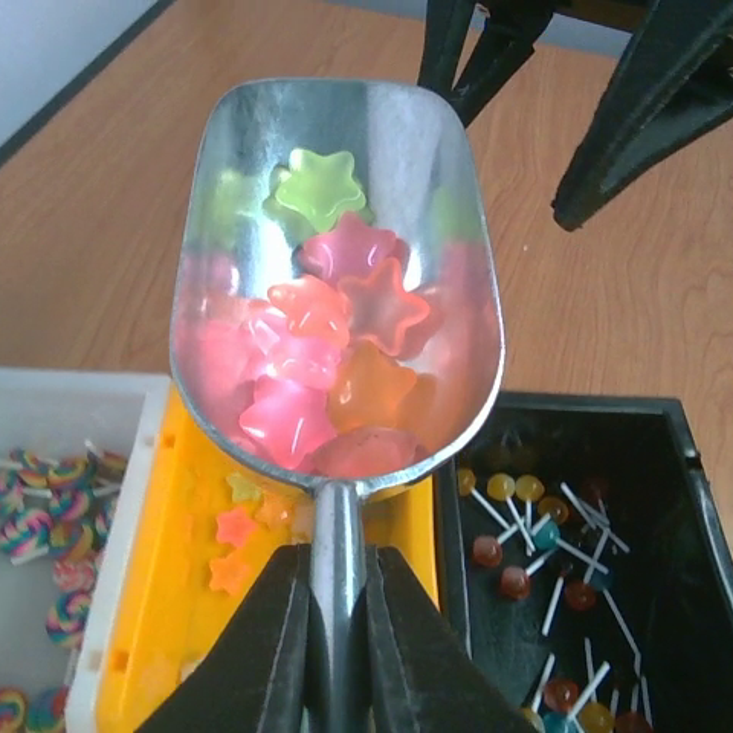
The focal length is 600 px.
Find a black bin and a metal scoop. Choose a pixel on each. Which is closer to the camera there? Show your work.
Black bin: pixel (678, 594), depth ≈ 26.3 cm
Metal scoop: pixel (403, 133), depth ≈ 14.2 cm
Comparison: 14.2 < 26.3
Closer to the camera: metal scoop
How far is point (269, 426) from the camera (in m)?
0.11
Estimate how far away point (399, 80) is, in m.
0.57
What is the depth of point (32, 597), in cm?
29.3
